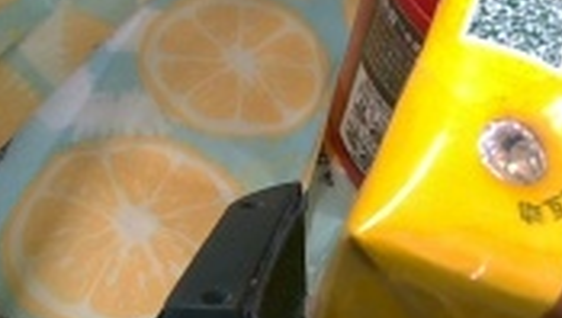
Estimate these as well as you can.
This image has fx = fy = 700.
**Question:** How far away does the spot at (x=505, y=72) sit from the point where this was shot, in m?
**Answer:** 0.059 m.

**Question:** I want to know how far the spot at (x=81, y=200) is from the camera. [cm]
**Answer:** 16.6 cm.

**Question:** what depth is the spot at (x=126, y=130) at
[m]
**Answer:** 0.178 m.

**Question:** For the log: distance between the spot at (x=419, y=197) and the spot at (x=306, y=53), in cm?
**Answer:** 15.0 cm.

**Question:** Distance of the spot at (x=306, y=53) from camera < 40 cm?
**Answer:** Yes.

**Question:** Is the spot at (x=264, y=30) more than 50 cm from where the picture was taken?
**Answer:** No.

